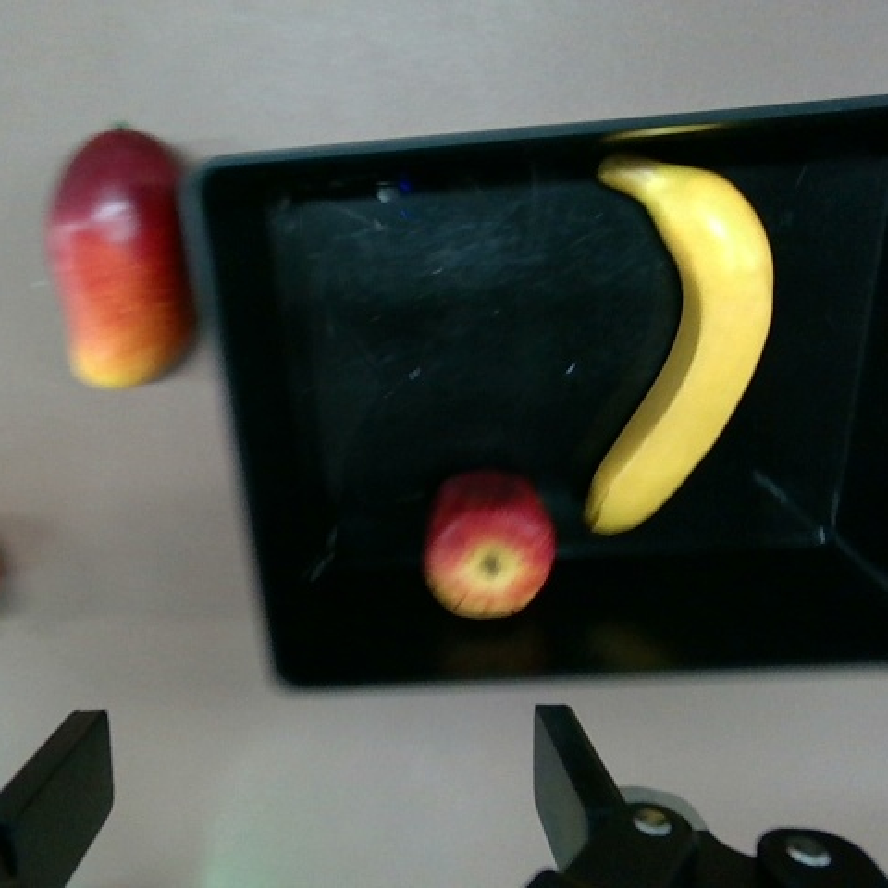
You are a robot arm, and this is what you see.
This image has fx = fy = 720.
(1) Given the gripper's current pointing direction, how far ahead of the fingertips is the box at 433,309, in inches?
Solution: 8.5 inches.
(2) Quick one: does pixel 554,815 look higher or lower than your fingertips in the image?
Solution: Lower.
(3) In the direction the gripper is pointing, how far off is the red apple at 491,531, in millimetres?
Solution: 187 millimetres.
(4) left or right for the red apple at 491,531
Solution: Right.
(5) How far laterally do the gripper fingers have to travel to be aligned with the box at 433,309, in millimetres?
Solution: 42 millimetres to the right.
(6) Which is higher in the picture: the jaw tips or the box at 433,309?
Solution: The box at 433,309.
